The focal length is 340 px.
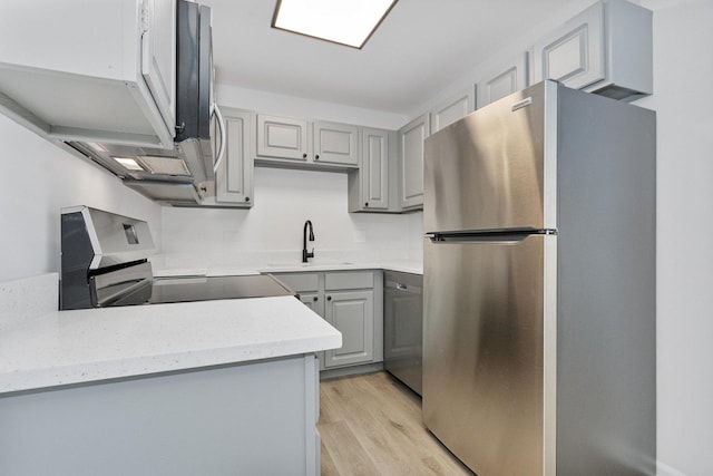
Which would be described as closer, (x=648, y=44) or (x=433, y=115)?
(x=648, y=44)

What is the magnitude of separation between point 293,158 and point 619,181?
6.96ft

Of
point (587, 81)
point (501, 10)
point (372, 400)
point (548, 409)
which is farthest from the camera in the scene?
point (372, 400)

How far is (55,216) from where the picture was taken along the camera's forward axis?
3.56ft

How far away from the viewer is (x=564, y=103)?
4.01 feet

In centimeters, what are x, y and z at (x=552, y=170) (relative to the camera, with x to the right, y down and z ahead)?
(68, -24, 119)

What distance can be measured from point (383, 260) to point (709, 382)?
227cm

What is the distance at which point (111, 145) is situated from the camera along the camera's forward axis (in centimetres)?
103

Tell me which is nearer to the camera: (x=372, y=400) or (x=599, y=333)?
(x=599, y=333)

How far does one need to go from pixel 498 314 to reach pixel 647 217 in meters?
0.78

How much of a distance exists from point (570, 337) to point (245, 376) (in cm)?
114

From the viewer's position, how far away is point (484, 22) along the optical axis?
1998 millimetres

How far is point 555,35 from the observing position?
1586 mm

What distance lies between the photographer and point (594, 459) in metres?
1.27

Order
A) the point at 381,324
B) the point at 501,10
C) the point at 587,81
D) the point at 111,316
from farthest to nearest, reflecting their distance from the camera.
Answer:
1. the point at 381,324
2. the point at 501,10
3. the point at 587,81
4. the point at 111,316

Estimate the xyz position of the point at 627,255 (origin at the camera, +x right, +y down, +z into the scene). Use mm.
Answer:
(1096, 72, 1380)

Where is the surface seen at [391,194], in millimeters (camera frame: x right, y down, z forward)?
(312, -386, 3037)

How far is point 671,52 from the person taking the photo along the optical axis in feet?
4.76

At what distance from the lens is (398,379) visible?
2.52 metres

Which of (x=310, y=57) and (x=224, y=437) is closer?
(x=224, y=437)

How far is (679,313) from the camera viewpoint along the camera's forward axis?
1417 millimetres

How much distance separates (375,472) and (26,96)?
1788 millimetres

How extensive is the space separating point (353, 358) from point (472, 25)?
2365 mm
